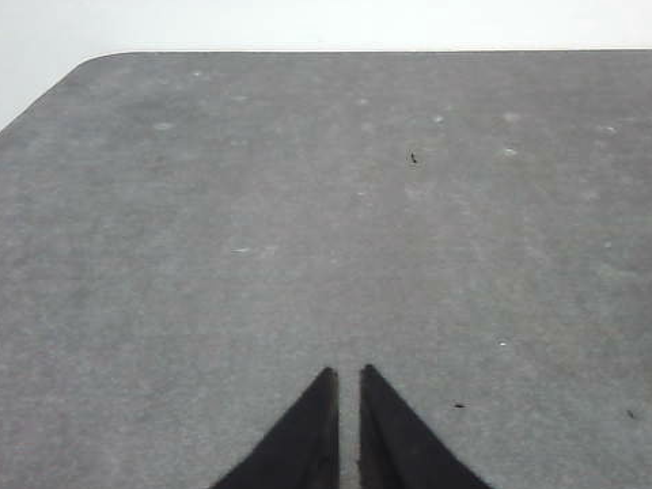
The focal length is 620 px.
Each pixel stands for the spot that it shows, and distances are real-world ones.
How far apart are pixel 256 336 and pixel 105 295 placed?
93 mm

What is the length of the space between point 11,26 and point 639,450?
0.731 metres

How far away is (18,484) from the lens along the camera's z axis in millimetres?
245

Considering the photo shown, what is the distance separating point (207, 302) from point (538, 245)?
0.651ft

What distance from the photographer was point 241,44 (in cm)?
70.6

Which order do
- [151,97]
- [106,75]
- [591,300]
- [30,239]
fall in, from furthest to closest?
[106,75] > [151,97] > [30,239] > [591,300]

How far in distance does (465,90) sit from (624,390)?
38.9 centimetres

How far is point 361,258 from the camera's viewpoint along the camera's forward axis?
14.35 inches

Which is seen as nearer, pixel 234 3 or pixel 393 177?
pixel 393 177

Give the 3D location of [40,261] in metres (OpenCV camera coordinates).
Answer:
(-0.168, 0.010, 0.371)

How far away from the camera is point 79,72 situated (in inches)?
26.25

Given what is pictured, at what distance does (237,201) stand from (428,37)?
1.259ft

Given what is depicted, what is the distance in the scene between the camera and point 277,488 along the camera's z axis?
0.264 ft

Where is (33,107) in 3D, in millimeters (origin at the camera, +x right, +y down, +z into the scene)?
(-270, -126, 582)

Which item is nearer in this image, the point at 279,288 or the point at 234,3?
the point at 279,288

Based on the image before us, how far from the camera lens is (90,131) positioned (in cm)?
53.1

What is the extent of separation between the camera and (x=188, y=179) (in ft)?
1.489

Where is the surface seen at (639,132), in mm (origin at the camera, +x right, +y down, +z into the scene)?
(260, -93, 503)

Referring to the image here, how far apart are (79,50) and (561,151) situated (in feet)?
1.775

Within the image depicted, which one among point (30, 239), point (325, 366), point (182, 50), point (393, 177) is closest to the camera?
point (325, 366)

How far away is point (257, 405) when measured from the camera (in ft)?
0.894

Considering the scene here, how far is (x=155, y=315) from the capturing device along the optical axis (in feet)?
1.071

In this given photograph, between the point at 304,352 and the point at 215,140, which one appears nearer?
the point at 304,352
